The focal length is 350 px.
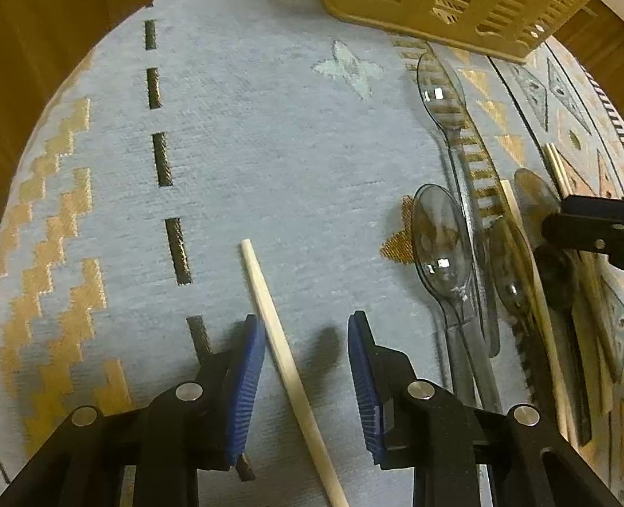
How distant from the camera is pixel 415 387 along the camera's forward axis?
0.078 meters

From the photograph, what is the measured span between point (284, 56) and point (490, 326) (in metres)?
0.172

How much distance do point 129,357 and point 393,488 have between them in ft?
0.393

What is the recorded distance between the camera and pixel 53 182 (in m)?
0.119

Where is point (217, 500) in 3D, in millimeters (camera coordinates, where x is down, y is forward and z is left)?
(96, 108, 36)

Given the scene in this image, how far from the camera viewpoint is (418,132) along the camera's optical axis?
0.172m

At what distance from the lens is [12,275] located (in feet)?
0.349

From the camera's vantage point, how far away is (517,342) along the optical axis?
0.513 feet

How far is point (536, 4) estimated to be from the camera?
15.6cm

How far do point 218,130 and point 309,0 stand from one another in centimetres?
11.9

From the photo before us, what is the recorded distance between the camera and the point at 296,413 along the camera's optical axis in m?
0.124

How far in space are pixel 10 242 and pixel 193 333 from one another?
9.2 centimetres

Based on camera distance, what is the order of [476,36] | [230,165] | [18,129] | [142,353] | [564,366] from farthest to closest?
[18,129] > [476,36] > [564,366] > [230,165] > [142,353]

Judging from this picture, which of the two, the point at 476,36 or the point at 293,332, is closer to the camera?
the point at 293,332

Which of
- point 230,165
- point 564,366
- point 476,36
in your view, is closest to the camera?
point 230,165

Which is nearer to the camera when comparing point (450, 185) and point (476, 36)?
point (450, 185)

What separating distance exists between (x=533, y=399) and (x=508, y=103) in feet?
0.625

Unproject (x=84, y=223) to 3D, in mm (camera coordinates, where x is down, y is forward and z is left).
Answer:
(-11, 120, 91)

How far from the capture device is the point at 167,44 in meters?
0.148

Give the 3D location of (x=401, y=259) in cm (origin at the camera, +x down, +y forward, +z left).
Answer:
(0.3, 15.1, -3.9)

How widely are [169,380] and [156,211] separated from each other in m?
0.065

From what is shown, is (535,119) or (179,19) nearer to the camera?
(179,19)

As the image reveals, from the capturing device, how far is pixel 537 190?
18.8 cm
